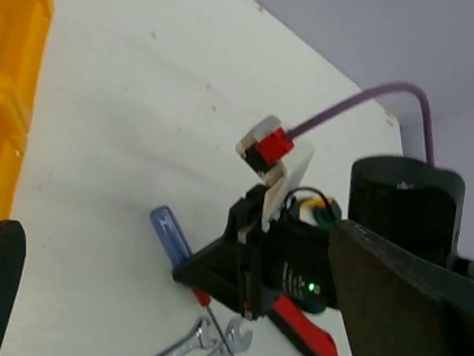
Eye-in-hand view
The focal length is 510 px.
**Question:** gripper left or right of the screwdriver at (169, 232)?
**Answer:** right

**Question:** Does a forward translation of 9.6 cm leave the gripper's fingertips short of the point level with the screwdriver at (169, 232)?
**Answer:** yep

